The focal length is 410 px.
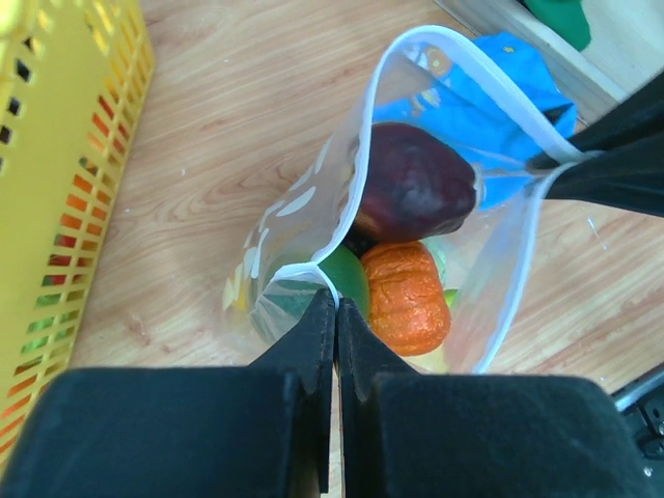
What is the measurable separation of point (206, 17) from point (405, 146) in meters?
0.32

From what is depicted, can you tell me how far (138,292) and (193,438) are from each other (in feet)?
1.31

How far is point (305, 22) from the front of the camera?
1.419ft

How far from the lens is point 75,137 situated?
272 mm

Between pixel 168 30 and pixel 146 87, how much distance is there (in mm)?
73

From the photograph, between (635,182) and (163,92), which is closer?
(635,182)

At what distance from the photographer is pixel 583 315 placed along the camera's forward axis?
448mm

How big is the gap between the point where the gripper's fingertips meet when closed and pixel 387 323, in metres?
0.10

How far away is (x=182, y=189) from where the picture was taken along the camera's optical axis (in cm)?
40.0

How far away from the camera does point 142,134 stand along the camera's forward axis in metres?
0.40

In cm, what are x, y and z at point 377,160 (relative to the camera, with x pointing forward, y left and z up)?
(22.7, -2.2, 5.2)

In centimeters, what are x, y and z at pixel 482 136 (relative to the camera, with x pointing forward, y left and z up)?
(43.9, -15.7, 12.6)

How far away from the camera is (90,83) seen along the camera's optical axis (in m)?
0.27

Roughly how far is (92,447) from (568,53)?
51.0 cm

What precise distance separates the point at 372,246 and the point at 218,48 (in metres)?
0.29

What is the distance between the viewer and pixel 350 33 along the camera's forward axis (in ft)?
1.44

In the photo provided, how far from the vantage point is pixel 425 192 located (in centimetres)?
22.7

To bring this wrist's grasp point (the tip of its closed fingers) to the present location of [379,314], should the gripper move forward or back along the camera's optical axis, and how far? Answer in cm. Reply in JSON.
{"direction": "forward", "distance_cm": 10.0}

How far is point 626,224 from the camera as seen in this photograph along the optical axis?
465 mm

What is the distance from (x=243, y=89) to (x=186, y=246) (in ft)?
0.56

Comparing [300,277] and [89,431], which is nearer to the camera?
[89,431]

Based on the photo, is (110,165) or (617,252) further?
(617,252)

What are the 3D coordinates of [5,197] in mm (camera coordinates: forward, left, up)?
(214, 178, 29)

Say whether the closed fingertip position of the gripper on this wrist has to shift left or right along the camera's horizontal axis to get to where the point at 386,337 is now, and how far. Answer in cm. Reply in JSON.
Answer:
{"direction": "right", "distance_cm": 3.0}

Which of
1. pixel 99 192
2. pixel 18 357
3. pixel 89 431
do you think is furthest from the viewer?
pixel 99 192

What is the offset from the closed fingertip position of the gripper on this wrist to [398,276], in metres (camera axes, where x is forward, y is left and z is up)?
(0.101, -0.038, 0.004)

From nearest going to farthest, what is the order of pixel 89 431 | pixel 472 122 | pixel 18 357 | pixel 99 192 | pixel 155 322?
pixel 89 431, pixel 18 357, pixel 99 192, pixel 155 322, pixel 472 122
